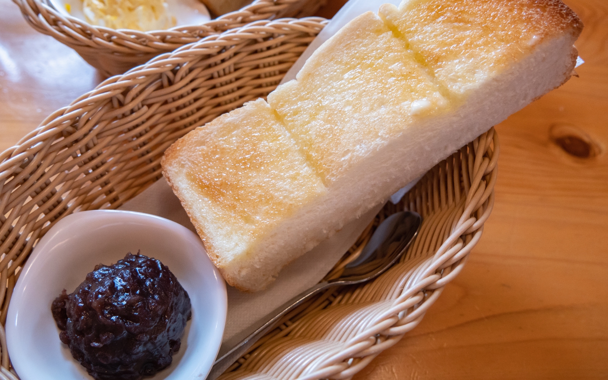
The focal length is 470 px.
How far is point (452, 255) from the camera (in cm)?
14.1
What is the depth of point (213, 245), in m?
0.16
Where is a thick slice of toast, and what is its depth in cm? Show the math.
Position in the image: (243, 192)
Edge pixels: (224, 114), (264, 283)
Span in pixels = sqrt((264 - 224)^2 + (283 - 114)^2) = 174 px
Actual span: about 6.0 cm
Distance = focal length * actual span / span in pixels = 470 * 6.0 / 174 = 16.2 cm
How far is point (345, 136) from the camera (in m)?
0.16
